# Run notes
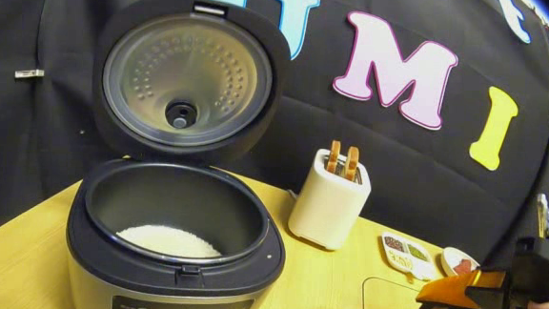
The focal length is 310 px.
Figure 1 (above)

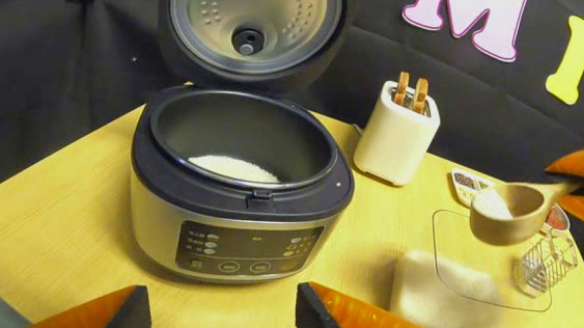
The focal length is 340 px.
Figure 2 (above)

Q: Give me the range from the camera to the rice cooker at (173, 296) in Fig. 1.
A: Looks like 20.3 cm.
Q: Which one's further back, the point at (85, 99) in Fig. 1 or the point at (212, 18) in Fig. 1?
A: It's the point at (85, 99) in Fig. 1.
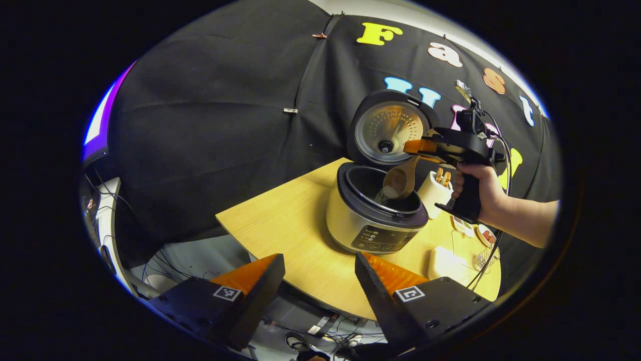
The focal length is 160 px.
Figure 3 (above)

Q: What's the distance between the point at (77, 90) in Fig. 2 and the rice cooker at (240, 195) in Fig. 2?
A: Roughly 92.1 cm.
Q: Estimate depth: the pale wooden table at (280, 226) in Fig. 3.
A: Looks like 37.4 cm.
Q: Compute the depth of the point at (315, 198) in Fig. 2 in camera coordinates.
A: Looks like 29.7 cm.
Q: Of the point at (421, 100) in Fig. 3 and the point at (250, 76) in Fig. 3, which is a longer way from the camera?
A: The point at (421, 100) in Fig. 3 is further away.
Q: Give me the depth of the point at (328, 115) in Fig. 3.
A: Roughly 90.8 cm.
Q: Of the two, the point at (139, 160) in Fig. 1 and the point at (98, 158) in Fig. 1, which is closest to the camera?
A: The point at (139, 160) in Fig. 1, by the look of it.
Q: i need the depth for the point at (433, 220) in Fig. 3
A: 55.7 cm.
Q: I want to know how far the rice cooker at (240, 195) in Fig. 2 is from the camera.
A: Close to 27.0 cm.
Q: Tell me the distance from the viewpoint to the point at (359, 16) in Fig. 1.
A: Its depth is about 77.4 cm.
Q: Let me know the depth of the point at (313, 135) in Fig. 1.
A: It's about 84.7 cm away.
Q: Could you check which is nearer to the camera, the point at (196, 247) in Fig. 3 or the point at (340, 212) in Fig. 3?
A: The point at (340, 212) in Fig. 3 is closest.
